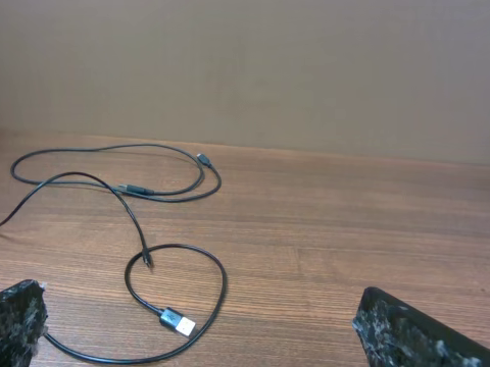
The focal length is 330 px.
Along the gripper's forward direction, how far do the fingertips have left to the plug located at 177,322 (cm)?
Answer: 13.0 centimeters.
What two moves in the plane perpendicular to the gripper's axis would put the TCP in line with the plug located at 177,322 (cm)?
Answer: Left: 2.4 centimeters; down: 15.8 centimeters.
